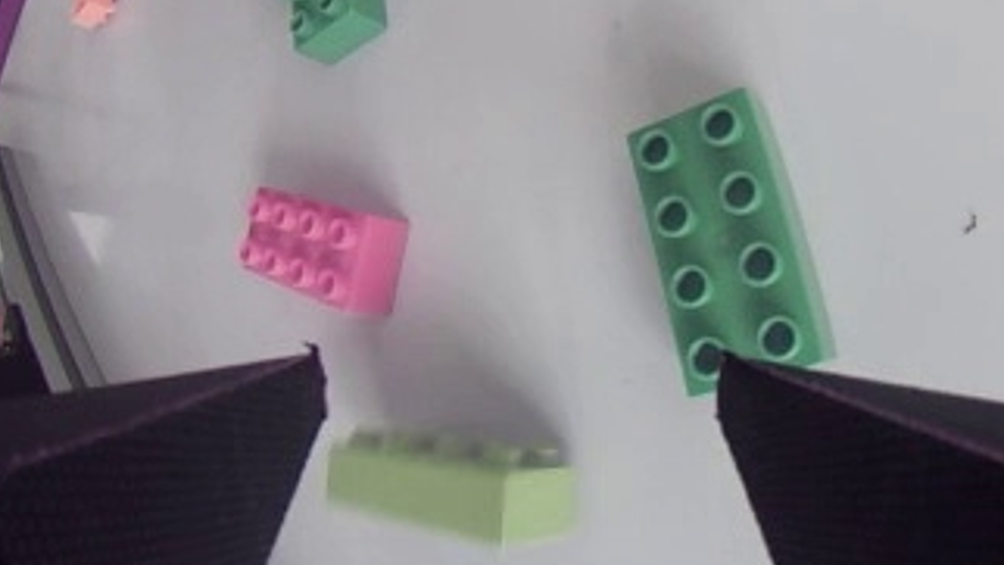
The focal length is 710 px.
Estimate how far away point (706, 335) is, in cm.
14.6
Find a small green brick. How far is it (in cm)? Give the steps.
Location: (740, 291)
Edges: (658, 258), (797, 221)
Span in the image = sqrt((797 - 658)^2 + (258 - 221)^2) = 144 px
Physical span: about 3.2 cm
Depth = focal length * physical span / span in the image = 710 * 3.2 / 144 = 15.8 cm
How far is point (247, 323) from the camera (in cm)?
26.7
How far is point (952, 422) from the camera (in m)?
0.062
